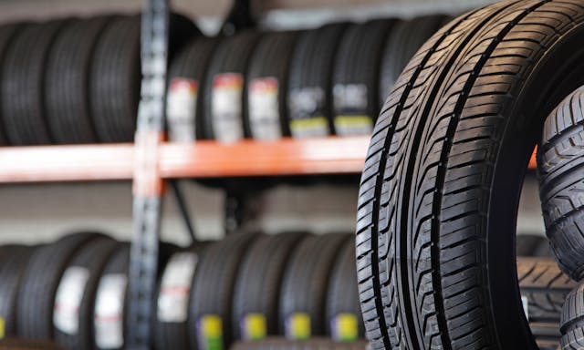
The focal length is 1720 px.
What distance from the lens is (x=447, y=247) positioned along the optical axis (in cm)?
236

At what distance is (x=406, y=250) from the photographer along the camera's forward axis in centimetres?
248

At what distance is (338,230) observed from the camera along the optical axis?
720 cm

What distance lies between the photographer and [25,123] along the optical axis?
6304mm

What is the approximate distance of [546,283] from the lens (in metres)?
3.10

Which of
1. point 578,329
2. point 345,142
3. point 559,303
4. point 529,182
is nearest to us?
point 578,329

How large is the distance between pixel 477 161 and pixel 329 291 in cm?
319

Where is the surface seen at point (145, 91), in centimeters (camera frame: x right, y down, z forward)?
(-51, -29, 598)

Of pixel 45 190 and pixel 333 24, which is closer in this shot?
pixel 333 24

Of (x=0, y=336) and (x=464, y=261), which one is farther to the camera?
(x=0, y=336)

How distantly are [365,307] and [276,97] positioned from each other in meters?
3.14

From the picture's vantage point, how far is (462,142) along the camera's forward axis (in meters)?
2.40

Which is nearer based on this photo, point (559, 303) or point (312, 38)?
point (559, 303)

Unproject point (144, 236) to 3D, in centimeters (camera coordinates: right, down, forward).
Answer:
(-52, 22, 601)

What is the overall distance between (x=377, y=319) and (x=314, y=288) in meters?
2.89

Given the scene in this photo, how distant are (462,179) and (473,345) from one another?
0.23 metres

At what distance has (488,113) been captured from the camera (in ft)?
7.85

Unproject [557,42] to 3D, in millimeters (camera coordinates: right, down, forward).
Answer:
(391, -195, 2522)

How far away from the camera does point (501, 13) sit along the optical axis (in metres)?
2.73

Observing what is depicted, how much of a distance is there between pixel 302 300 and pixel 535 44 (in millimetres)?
3105

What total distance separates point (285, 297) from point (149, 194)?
676mm

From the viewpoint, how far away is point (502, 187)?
2367 mm

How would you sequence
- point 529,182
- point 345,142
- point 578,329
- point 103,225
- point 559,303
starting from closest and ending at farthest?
1. point 578,329
2. point 559,303
3. point 345,142
4. point 529,182
5. point 103,225
